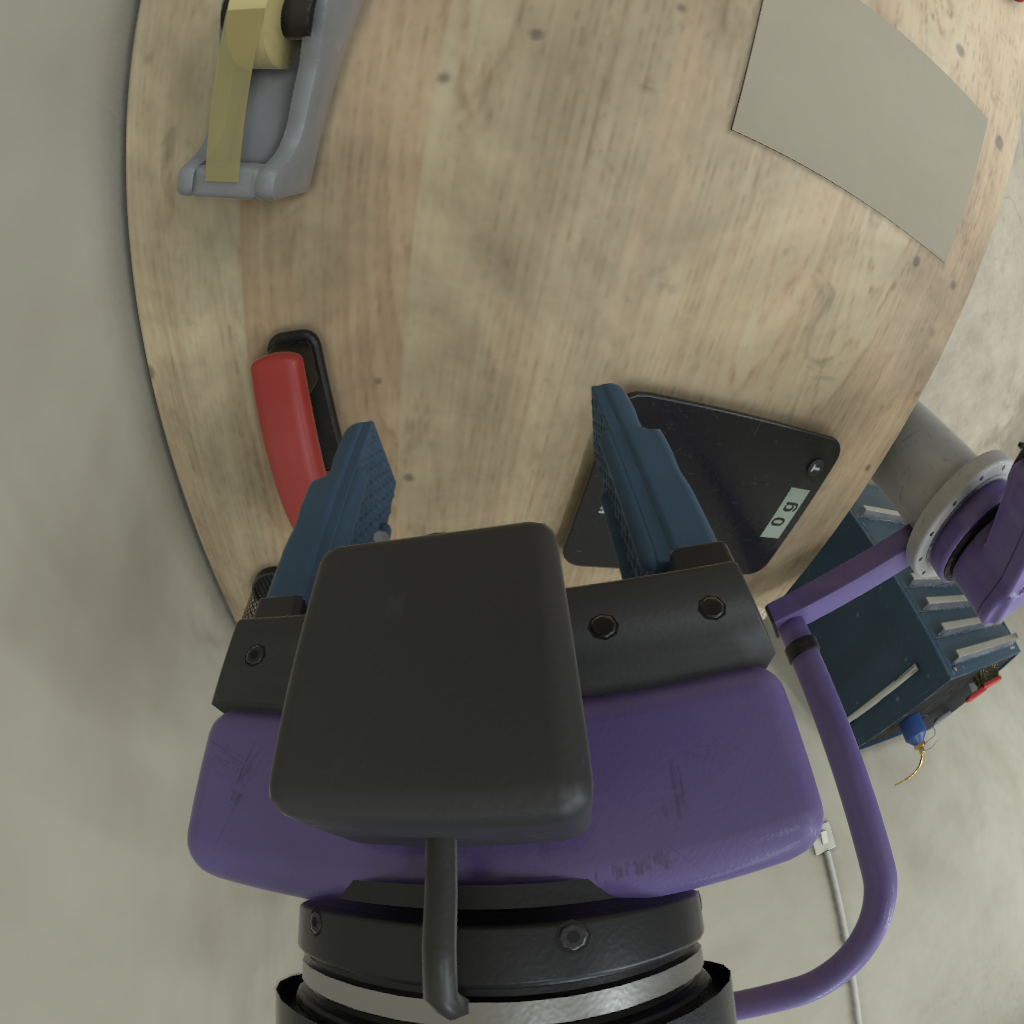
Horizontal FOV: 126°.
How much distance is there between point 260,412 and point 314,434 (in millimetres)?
37

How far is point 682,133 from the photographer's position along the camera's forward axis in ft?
0.618

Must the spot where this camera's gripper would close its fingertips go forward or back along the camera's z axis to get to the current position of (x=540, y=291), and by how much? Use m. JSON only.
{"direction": "forward", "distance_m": 0.101}

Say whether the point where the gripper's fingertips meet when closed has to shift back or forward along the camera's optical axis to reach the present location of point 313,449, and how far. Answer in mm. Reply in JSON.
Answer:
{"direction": "forward", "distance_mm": 108}

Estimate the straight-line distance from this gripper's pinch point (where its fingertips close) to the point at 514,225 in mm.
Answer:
154

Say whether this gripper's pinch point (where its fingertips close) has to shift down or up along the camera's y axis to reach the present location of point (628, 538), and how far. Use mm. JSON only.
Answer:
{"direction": "down", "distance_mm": 33}

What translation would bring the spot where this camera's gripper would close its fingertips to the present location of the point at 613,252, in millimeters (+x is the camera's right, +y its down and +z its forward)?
(68, -127, 85)

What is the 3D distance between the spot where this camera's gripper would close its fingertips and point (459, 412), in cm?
16.3

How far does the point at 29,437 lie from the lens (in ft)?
0.500

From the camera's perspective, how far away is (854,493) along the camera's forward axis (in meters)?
0.385

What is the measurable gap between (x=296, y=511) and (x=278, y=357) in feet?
0.337

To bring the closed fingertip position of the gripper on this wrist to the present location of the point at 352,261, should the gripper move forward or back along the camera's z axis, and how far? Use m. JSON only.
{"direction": "forward", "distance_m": 0.079}

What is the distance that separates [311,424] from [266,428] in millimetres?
29

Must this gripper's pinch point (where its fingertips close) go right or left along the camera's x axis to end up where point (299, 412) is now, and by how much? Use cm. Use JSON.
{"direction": "left", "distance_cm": 11.5}

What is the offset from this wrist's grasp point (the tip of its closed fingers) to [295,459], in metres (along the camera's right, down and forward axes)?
(-0.123, -0.006, 0.106)

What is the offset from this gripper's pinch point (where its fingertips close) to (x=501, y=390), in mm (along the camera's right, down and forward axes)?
(2, -55, 145)

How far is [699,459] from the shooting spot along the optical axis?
0.326 meters

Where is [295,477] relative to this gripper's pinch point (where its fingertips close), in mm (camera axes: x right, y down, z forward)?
(-126, 4, 112)

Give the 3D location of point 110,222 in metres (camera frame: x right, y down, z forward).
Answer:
(-0.252, -0.182, 0.173)

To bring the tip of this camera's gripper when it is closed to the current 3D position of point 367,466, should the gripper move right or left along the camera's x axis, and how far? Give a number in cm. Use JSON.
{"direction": "left", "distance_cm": 3.6}
